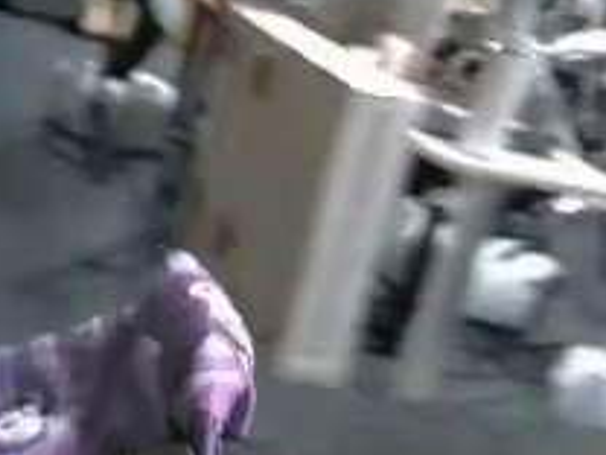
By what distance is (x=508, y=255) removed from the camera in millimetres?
3124

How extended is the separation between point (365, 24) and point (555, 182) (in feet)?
4.575

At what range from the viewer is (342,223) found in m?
1.389

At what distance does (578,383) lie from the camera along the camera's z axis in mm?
2317

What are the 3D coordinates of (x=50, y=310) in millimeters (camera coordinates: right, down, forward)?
(-652, 214, 2402)

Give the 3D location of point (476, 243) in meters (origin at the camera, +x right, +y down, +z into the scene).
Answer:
(0.285, 0.027, 1.673)

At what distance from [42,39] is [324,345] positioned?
14.789ft

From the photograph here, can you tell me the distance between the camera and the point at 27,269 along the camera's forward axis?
101.85 inches

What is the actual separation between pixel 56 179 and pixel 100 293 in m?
0.908

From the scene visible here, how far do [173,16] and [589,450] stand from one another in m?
3.237

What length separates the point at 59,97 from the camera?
3.926 metres

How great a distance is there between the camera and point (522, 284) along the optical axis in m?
3.065

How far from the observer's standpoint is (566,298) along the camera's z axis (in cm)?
355.6

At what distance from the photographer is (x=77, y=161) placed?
3581 millimetres

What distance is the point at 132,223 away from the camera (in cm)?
313.5

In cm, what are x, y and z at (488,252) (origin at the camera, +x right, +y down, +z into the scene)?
(56.2, 7.8, 309.8)

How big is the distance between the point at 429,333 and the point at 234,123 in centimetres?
52.2

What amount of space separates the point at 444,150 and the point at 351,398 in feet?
2.934
